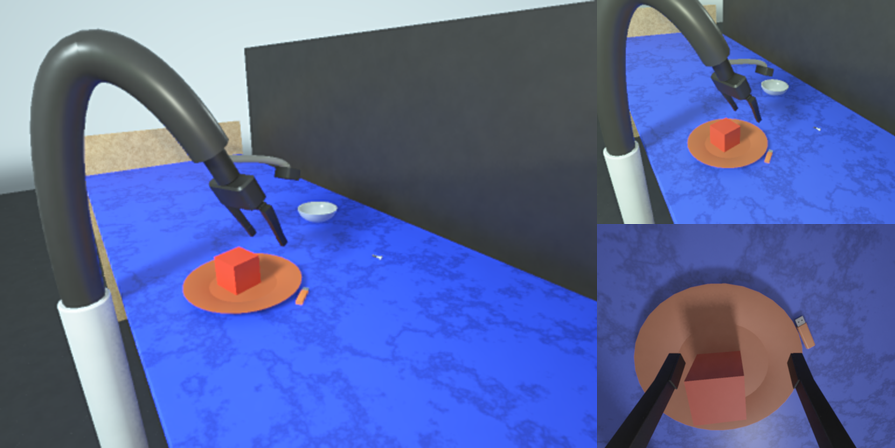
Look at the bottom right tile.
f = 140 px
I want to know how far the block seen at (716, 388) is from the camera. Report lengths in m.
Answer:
Approximately 0.157 metres.
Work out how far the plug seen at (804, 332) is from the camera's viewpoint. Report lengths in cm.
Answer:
Roughly 21.1 centimetres from the viewpoint.
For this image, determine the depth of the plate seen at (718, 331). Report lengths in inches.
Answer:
Somewhere near 7.9 inches.
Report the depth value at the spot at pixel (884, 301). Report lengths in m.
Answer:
Roughly 0.216 metres from the viewpoint.
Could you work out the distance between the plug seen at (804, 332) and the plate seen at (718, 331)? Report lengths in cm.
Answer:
I get 12.5 centimetres.
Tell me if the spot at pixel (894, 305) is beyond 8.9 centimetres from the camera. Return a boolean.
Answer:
true
